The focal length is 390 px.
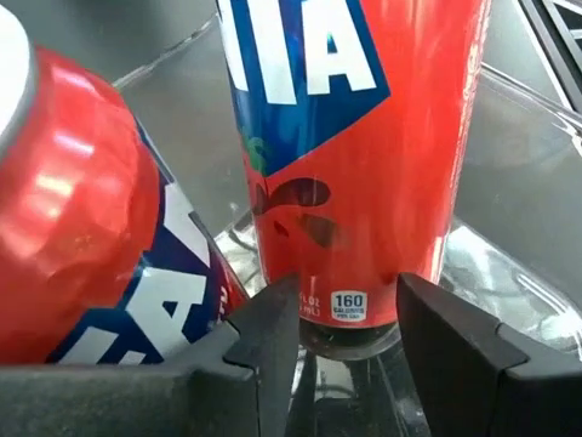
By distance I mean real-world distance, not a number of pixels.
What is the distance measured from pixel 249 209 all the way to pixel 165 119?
7.6 cm

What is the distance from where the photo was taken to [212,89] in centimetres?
22.6

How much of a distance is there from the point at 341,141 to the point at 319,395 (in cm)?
10.1

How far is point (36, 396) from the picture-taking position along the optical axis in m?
0.036

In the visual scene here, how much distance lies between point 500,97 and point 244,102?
17.0 cm

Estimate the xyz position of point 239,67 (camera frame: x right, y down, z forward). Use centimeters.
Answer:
(-1.1, -3.3, 8.7)

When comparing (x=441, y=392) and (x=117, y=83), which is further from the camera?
(x=117, y=83)

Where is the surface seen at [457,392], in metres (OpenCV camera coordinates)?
(0.030, 0.031, 0.068)

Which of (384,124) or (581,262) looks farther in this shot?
(581,262)

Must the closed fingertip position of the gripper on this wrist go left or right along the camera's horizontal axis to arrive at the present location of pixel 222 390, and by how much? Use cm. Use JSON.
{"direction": "left", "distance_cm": 2.4}

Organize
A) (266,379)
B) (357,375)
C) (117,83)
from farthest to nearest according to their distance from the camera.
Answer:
1. (117,83)
2. (357,375)
3. (266,379)

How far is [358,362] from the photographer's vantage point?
0.147 metres

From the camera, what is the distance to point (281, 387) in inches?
3.16

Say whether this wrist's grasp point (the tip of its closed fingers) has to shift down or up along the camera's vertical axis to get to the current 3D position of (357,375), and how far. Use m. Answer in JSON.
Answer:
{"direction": "down", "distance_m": 0.039}

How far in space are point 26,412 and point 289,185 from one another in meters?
0.067

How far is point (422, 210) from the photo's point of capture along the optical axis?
94 millimetres

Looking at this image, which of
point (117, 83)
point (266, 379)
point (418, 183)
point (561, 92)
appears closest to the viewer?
point (266, 379)

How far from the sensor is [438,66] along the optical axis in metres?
0.075

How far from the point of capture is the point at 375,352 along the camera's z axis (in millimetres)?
148

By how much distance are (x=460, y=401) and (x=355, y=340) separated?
8.2 cm

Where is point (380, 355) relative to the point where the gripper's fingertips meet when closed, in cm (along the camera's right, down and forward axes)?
(1.8, 3.2, 3.9)

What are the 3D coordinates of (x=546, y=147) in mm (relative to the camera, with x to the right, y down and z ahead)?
(126, -35, 186)

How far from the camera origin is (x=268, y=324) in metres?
0.072

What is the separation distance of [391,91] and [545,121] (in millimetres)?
164

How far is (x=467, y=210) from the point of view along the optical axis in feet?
0.575

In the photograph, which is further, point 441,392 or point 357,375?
point 357,375

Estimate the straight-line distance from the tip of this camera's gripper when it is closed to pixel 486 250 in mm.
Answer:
89
